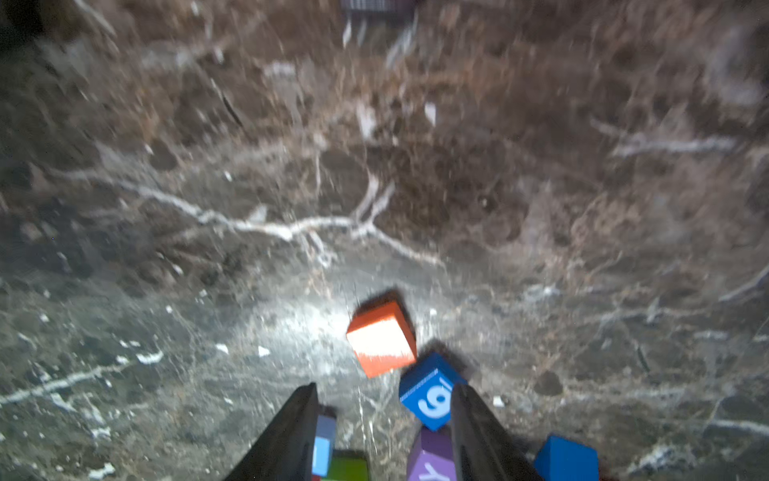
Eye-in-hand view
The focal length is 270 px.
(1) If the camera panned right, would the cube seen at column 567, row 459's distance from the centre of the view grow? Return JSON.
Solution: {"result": "no"}
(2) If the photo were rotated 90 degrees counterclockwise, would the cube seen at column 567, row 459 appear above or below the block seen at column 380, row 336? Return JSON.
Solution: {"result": "above"}
